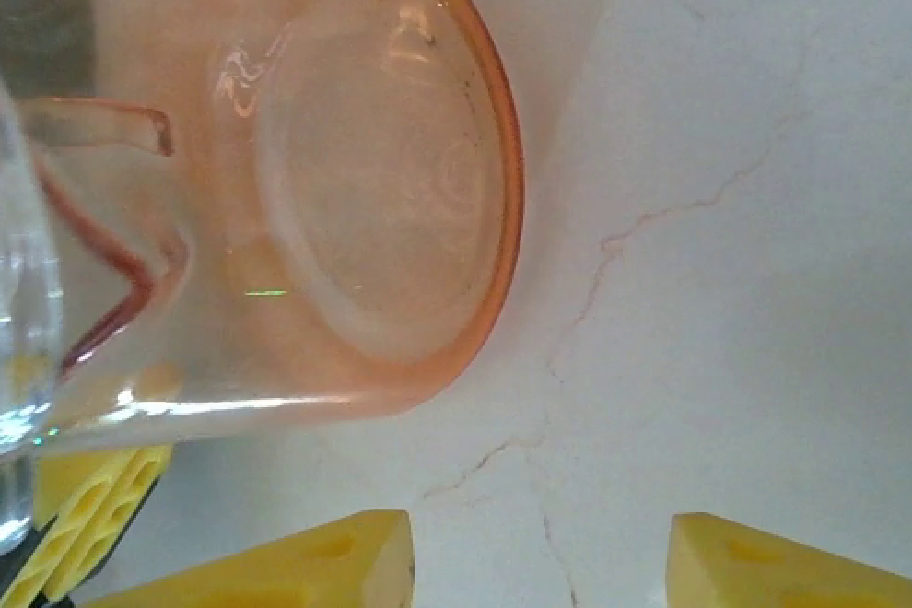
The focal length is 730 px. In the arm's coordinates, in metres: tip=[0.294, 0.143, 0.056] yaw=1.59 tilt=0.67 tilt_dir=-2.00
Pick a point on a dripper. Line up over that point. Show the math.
Dripper: pixel (314, 157)
Going straight down, the gripper lands at: (684, 438)
Gap right in the picture ≈ -0.090 m
Gap up in the picture ≈ 0.048 m
Picture right, in the arm's axes = (cos(yaw), sin(yaw)) = (cos(1.59), sin(1.59)) = (-0.019, 1.000)
Picture up, in the arm's axes = (-sin(yaw), cos(yaw)) = (-1.000, -0.019)
Move = gap right × picture right + gap up × picture up = -0.090 × (-0.019, 1.000) + 0.048 × (-1.000, -0.019) = (-0.046, -0.091) m
Goal = tip + move = (0.294, 0.143) + (-0.046, -0.091) = (0.248, 0.052) m
Distance to move = √((-0.046)² + (-0.091)²) = 0.102 m
Lined up before moving (within 0.02 m)? 0.102 ≥ 0.02, so no
